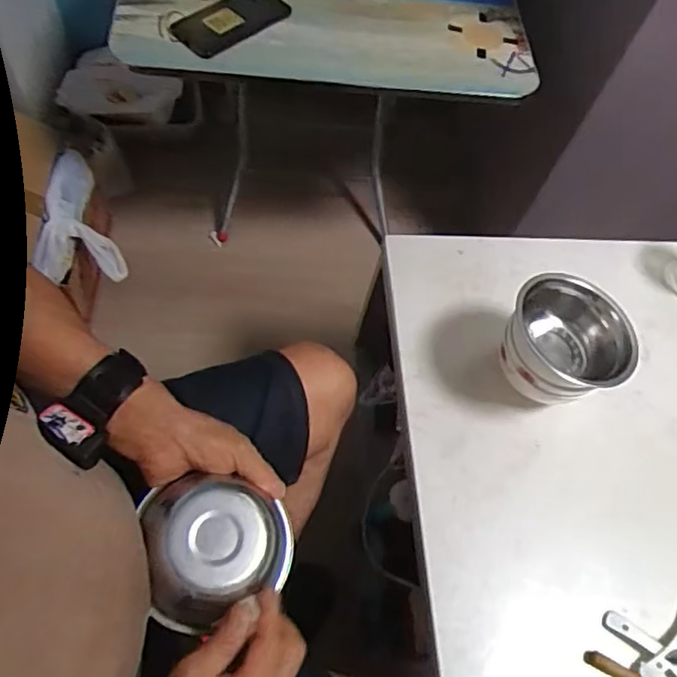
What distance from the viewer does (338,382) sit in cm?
71.6

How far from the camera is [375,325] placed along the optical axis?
1.062 meters

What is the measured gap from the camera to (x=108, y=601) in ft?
1.252

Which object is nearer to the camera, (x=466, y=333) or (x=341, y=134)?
(x=466, y=333)

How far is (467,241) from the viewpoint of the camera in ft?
2.551

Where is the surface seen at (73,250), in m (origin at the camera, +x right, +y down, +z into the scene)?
(-0.432, -0.144, 0.979)

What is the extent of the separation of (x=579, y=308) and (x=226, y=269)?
2.543ft

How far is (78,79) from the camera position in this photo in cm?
114.4

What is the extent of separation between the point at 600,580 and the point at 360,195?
891 millimetres

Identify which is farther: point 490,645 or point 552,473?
point 552,473

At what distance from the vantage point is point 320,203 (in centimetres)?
129.4

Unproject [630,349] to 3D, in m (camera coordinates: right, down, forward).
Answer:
(0.292, 0.011, 0.598)

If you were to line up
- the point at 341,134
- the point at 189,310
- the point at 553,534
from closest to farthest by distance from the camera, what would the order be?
the point at 553,534 → the point at 189,310 → the point at 341,134

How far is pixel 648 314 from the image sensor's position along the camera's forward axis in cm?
76.4

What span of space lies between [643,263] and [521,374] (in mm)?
305

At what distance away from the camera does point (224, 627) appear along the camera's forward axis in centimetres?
43.1

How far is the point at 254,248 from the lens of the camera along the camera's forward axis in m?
1.247

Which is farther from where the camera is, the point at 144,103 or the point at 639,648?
the point at 144,103

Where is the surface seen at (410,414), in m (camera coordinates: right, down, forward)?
(0.080, 0.084, 0.659)

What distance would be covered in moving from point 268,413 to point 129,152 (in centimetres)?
85.2

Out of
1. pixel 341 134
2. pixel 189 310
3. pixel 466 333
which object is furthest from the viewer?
pixel 341 134

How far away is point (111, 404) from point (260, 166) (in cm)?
94.1

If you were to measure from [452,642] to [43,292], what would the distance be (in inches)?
18.60
